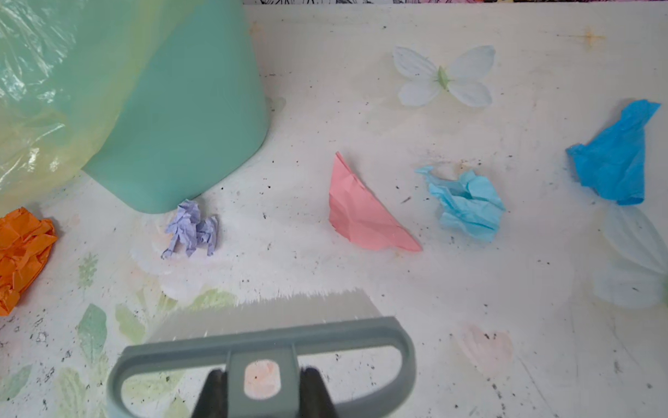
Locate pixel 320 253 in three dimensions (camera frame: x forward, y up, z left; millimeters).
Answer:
(340, -37, 16)

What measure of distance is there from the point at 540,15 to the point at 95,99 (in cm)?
46.2

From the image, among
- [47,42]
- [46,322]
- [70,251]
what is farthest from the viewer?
[70,251]

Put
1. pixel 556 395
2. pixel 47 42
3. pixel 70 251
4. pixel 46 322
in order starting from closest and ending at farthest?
pixel 47 42 → pixel 556 395 → pixel 46 322 → pixel 70 251

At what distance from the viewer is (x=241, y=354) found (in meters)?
0.093

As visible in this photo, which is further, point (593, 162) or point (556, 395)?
point (593, 162)

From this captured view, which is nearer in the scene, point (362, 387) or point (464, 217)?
point (362, 387)

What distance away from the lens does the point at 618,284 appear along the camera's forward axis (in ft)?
1.051

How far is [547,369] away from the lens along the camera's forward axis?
0.980 ft

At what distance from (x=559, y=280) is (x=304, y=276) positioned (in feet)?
0.644

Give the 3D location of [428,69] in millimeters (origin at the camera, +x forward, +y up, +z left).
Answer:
(421, 144, -99)

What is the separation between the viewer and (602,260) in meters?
0.328

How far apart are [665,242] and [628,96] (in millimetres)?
134

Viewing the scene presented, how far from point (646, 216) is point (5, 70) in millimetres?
438

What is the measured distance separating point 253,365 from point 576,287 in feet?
0.994

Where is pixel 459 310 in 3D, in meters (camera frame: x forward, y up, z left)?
(0.316, -0.073, -0.092)

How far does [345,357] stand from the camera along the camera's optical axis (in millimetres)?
305

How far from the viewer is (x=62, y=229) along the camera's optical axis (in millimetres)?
367

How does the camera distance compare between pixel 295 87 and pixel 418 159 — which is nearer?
pixel 418 159

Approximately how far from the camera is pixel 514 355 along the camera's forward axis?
30.3cm

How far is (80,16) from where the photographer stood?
0.141m

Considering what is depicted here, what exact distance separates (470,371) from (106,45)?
309 mm

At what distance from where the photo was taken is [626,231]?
0.337 metres
